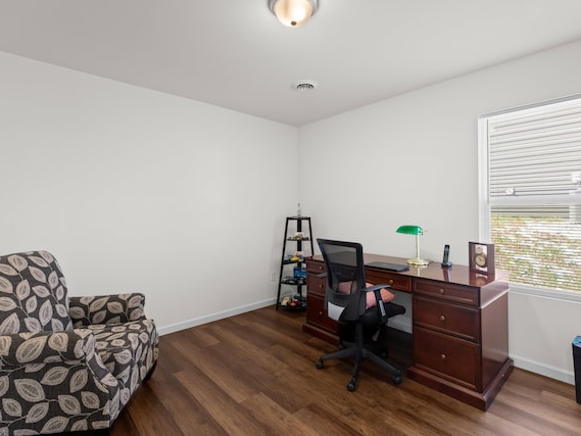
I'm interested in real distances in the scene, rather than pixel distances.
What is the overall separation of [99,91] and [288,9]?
2.02 metres

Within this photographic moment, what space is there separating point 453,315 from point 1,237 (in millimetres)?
3423

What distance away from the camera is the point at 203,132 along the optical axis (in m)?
3.46

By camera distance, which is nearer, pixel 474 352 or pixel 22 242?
pixel 474 352

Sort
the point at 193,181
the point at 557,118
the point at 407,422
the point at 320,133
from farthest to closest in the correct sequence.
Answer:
the point at 320,133 > the point at 193,181 > the point at 557,118 > the point at 407,422

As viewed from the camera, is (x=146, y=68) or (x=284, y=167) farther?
(x=284, y=167)

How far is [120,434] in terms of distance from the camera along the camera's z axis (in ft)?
5.90

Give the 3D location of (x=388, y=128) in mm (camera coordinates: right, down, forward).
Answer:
(1067, -976, 3234)

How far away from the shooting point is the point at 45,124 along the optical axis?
8.30 ft

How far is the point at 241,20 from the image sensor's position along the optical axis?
1.92 metres

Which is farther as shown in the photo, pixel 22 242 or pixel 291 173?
pixel 291 173

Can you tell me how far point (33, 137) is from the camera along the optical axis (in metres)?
2.48

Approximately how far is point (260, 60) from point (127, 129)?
1.49 m

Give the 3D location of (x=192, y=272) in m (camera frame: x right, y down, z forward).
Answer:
(-1.10, 0.61, 3.40)

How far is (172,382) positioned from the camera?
2.31 m

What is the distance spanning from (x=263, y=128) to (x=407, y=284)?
2.71 m

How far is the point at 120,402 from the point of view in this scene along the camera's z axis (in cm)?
176

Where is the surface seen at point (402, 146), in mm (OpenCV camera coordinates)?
(1178, -748, 3114)

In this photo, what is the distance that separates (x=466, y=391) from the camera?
1995 millimetres

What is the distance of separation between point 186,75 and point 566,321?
3.65 m

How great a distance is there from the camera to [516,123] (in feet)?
8.04

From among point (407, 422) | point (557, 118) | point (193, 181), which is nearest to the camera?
point (407, 422)

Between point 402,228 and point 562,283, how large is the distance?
1221 mm
